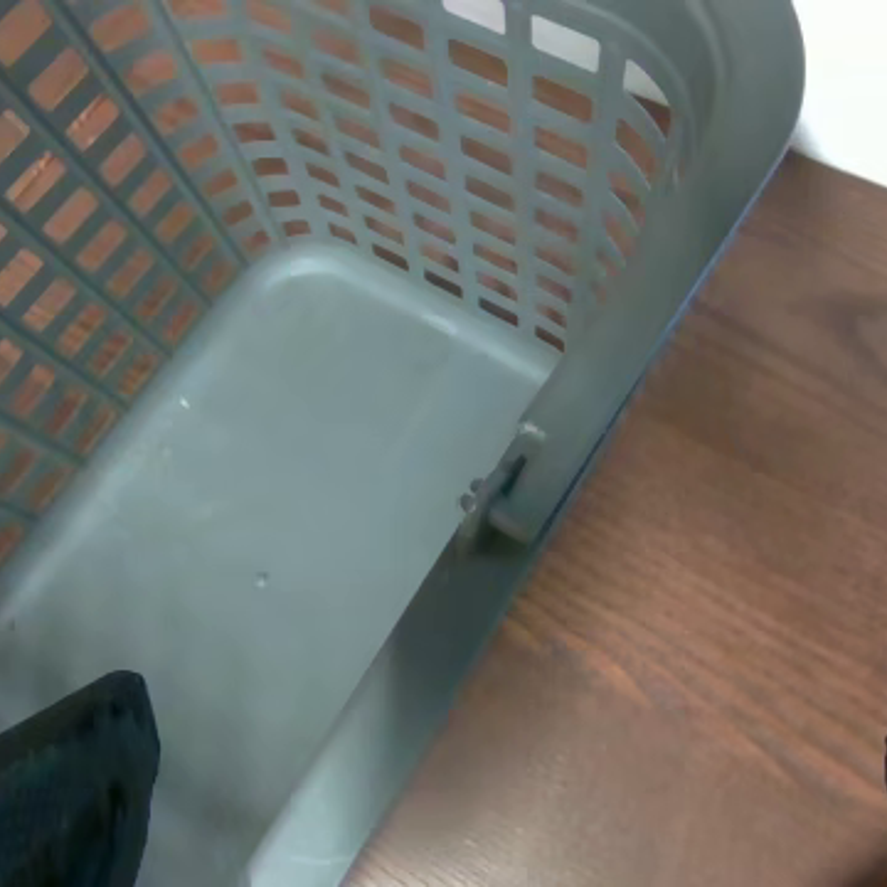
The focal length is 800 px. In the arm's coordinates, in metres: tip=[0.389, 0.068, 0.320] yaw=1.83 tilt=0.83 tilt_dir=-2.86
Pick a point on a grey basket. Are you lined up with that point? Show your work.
Grey basket: pixel (235, 259)
Spot straight below the gripper: (548, 748)
Offset right in the picture ≈ -0.176 m
Offset up in the picture ≈ 0.257 m
Picture right, in the arm's axes = (cos(yaw), sin(yaw)) = (cos(1.83), sin(1.83)) = (-0.256, 0.967)
Picture up, in the arm's axes = (-sin(yaw), cos(yaw)) = (-0.967, -0.256)
Move = offset right × picture right + offset up × picture up = -0.176 × (-0.256, 0.967) + 0.257 × (-0.967, -0.256) = (-0.203, -0.236) m
New position = tip + move = (0.389, 0.068) + (-0.203, -0.236) = (0.186, -0.168) m
Distance to move = √((-0.203)² + (-0.236)²) = 0.311 m
Lined up (within 0.02 m)? 0.311 ≥ 0.02, so no
